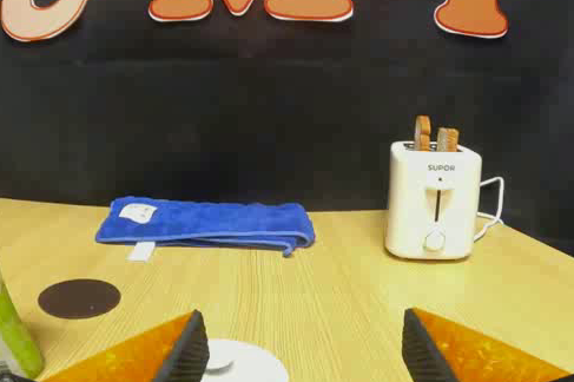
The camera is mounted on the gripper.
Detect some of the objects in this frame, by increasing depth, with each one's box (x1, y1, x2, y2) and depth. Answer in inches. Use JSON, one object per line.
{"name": "dark round coaster", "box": [38, 279, 120, 318], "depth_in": 13.3}
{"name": "white toaster", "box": [385, 140, 503, 259], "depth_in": 19.9}
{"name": "blue towel", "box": [95, 197, 315, 257], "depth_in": 23.7}

